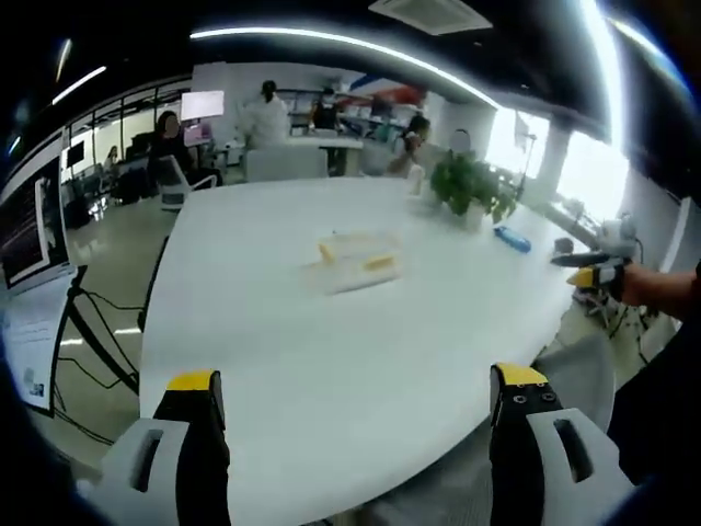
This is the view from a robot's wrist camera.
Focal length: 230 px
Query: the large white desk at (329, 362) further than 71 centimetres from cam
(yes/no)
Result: no
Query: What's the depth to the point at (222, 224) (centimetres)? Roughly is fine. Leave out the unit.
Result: 64
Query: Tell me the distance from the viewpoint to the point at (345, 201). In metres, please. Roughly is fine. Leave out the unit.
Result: 0.92
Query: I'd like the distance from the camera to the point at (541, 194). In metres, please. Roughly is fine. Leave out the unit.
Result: 3.64
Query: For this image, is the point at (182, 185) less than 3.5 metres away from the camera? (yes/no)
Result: yes
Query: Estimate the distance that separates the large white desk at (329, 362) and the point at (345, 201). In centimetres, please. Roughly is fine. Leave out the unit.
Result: 71
